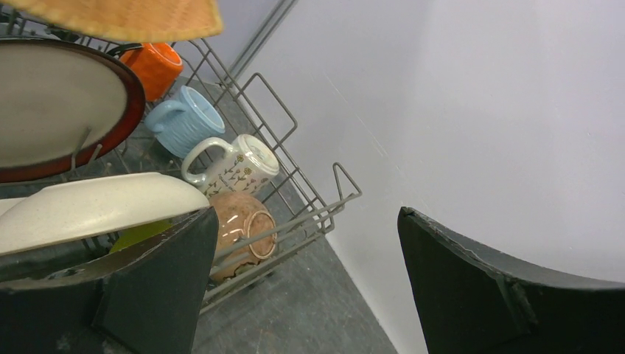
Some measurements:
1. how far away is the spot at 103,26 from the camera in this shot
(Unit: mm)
roughly 296 millimeters
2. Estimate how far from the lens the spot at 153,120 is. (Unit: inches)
roughly 18.6 inches
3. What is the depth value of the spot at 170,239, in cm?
roughly 10.1 centimeters
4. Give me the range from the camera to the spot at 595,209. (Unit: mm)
roughly 546 millimeters
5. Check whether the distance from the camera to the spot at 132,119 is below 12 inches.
no
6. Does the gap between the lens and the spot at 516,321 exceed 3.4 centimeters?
yes
